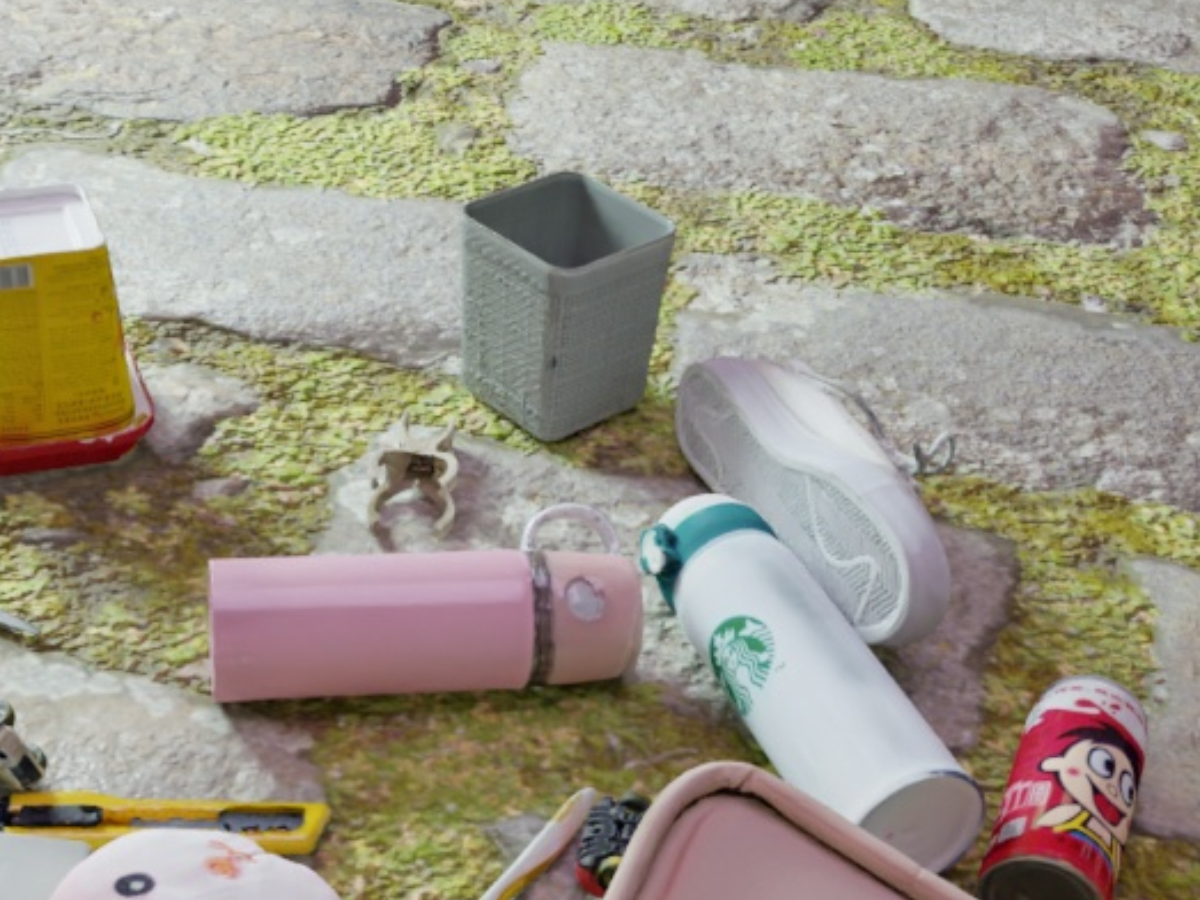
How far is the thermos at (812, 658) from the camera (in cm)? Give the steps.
Edge pixels: (666, 510), (948, 869)
Real size parallel to the image plane ≈ 20.7 cm
Apparent size = sqrt((948 - 666)^2 + (869 - 510)^2) = 457 px
Focal length ≈ 2110 px
Depth = focal length * real size / apparent size = 2110 * 20.7 / 457 = 95.6 cm
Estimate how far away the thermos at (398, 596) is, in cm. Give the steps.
Edge pixels: (208, 626), (641, 587)
Real size parallel to the image plane ≈ 20.1 cm
Apparent size = sqrt((641 - 208)^2 + (626 - 587)^2) = 435 px
Depth = focal length * real size / apparent size = 2110 * 20.1 / 435 = 97.5 cm
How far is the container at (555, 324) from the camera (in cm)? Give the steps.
Edge pixels: (554, 172), (554, 442)
Real size parallel to the image plane ≈ 14.8 cm
Apparent size = 442 - 172 = 270 px
Depth = focal length * real size / apparent size = 2110 * 14.8 / 270 = 115.7 cm
